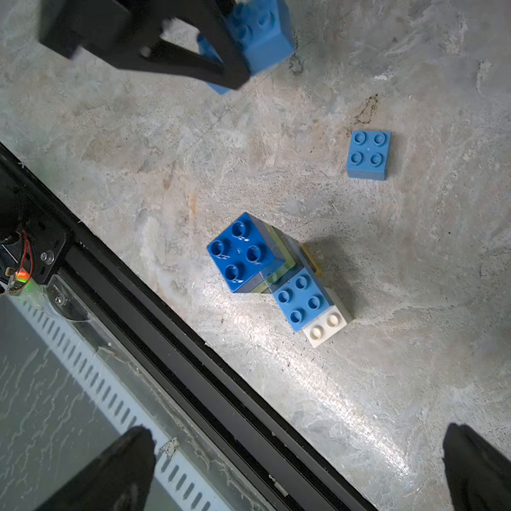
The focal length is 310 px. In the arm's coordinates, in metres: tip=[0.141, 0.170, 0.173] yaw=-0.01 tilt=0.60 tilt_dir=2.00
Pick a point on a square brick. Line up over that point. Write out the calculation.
Square brick: at (368, 155)
Spot straight below the gripper: (351, 347)
Offset right in the image ≈ 0.016 m
Offset up in the image ≈ 0.145 m
Image right, in the arm's axes = (cos(yaw), sin(yaw)) = (cos(-0.01), sin(-0.01)) = (1.000, -0.010)
Image up, in the arm's axes = (-sin(yaw), cos(yaw)) = (0.010, 1.000)
Move = offset right × image right + offset up × image up = 0.016 × (1.000, -0.010) + 0.145 × (0.010, 1.000) = (0.017, 0.145) m
New position = tip + move = (0.141, 0.170) + (0.017, 0.145) = (0.158, 0.315) m
Length of the move = √(0.017² + 0.145²) = 0.146 m
Already lined up (within 0.02 m)? 0.146 ≥ 0.02, so no
